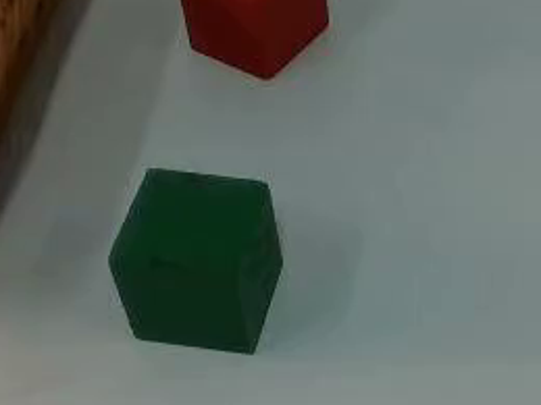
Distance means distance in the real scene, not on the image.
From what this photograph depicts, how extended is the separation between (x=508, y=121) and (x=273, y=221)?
0.135 metres

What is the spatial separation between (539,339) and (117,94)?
0.796ft

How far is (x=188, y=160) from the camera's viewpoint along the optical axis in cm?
57.4

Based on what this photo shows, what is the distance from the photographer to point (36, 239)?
1.806 ft

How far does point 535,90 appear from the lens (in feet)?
1.902

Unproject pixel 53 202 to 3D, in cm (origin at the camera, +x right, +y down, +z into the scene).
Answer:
(-9.4, 0.0, 56.6)

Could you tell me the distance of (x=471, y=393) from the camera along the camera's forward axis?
466mm

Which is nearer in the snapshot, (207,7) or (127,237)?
(127,237)

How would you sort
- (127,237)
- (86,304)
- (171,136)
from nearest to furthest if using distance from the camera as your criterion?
(127,237)
(86,304)
(171,136)

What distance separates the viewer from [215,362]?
49.2cm

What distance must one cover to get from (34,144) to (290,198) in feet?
0.413

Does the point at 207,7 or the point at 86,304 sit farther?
the point at 207,7

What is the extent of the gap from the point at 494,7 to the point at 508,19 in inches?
0.47

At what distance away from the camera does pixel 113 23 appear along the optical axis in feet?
2.135

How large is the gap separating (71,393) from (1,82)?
13.6 cm

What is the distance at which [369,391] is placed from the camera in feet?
1.549

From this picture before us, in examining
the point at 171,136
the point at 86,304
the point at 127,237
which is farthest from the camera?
the point at 171,136

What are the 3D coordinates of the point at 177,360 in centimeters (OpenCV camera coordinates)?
(-3.6, 6.2, 49.5)

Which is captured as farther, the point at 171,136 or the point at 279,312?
the point at 171,136

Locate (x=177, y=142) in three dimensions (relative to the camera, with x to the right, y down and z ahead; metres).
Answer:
(-0.042, -0.027, 0.584)

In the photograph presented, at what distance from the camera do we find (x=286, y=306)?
50.7cm

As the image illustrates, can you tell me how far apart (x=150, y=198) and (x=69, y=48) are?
0.175 m

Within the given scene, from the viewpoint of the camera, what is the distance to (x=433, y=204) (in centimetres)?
53.6
